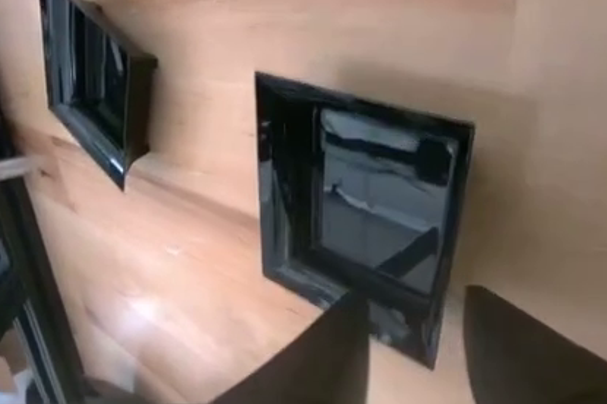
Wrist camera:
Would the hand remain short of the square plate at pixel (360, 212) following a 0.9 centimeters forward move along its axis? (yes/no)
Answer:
Yes
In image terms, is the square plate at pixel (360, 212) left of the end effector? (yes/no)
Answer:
Yes
